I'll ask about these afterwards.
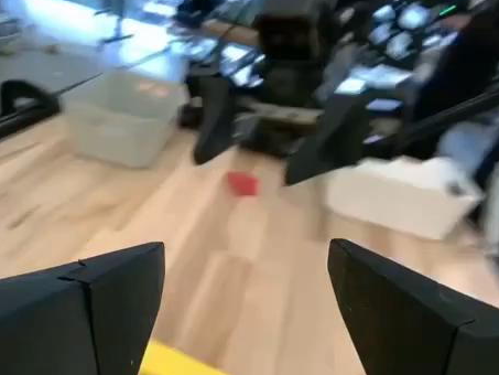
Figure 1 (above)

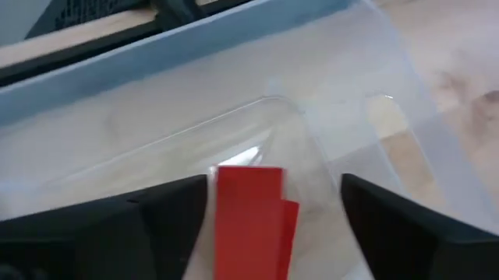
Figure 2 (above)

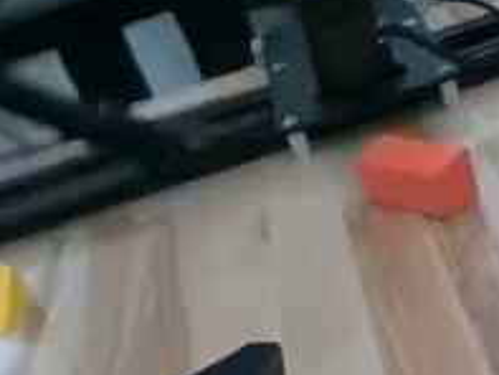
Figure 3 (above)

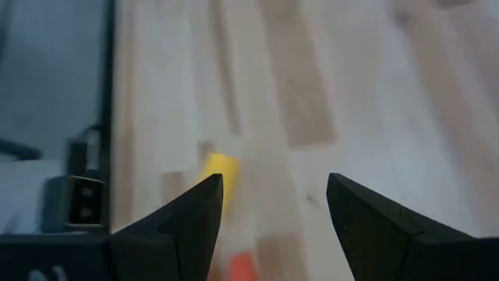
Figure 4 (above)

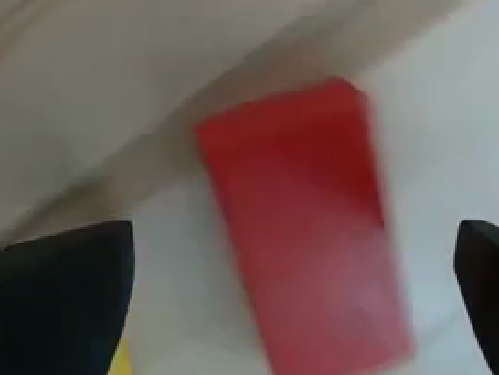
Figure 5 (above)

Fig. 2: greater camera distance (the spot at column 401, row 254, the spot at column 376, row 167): the spot at column 376, row 167
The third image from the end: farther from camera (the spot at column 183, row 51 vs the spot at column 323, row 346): the spot at column 183, row 51
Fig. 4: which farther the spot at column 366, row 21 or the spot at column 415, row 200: the spot at column 366, row 21
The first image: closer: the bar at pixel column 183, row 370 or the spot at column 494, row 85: the bar at pixel column 183, row 370
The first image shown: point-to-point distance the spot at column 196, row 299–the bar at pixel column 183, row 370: 85 mm
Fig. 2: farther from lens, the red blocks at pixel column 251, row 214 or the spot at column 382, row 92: the spot at column 382, row 92
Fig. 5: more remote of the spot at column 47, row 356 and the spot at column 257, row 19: the spot at column 257, row 19
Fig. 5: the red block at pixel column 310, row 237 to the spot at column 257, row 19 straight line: 43 mm
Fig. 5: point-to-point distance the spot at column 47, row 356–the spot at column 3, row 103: 55 mm
